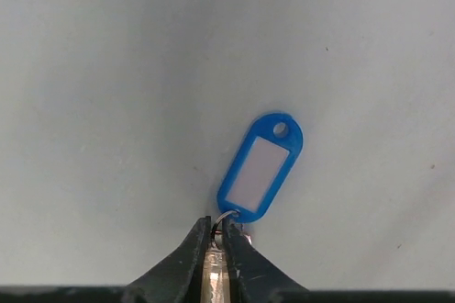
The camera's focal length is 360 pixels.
Q: For my lab report, what is the width of the blue-capped key at (271, 147)?
[a] 4.5 centimetres
[b] 1.3 centimetres
[c] 2.4 centimetres
A: [c] 2.4 centimetres
Q: How long is the blue-capped key at (271, 147)?
[a] 4.5 centimetres
[b] 2.8 centimetres
A: [a] 4.5 centimetres
Q: Depth estimate for the blue-capped key at (271, 147), please.
[a] 14.5 centimetres
[b] 25.8 centimetres
A: [a] 14.5 centimetres
